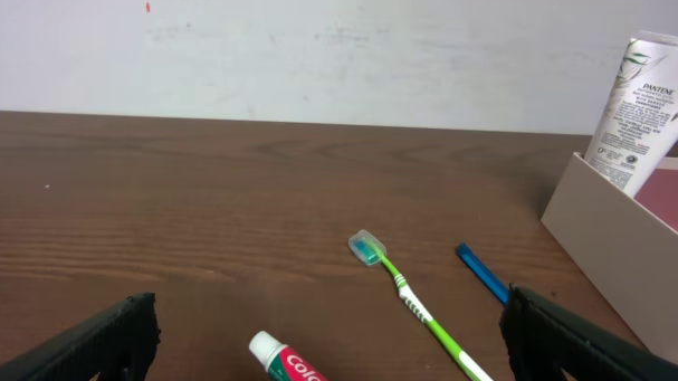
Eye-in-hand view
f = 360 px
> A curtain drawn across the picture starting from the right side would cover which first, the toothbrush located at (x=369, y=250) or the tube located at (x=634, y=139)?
the tube
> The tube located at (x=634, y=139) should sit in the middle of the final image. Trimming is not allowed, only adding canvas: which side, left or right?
right
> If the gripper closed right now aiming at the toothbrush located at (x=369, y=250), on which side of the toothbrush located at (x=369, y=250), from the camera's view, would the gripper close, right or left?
left
